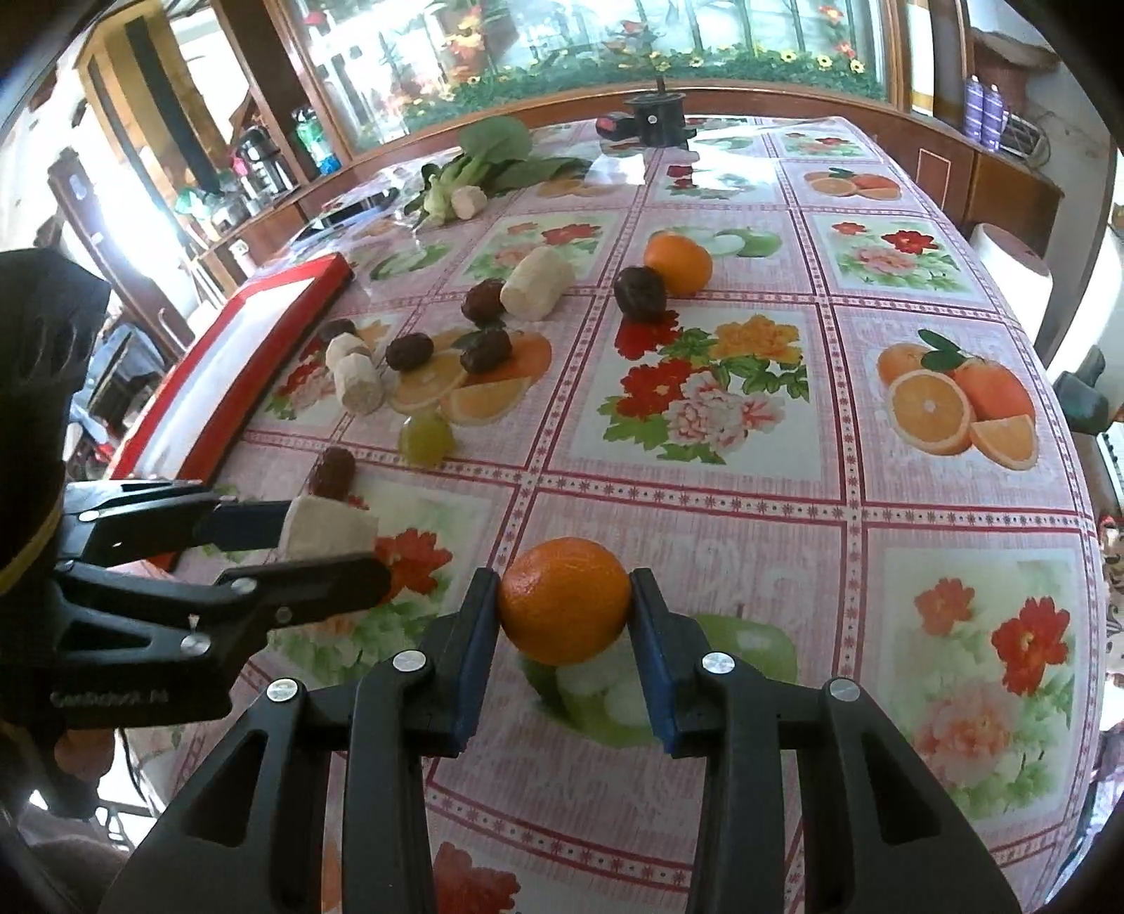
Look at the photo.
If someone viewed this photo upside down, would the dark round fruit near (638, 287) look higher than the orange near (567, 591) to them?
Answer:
No.
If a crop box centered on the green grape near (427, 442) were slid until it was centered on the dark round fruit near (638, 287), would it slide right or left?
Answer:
Right.
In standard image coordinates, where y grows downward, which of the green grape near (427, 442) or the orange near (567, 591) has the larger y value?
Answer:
The orange.
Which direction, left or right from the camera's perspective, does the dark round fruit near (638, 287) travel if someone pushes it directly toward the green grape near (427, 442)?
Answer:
Left.
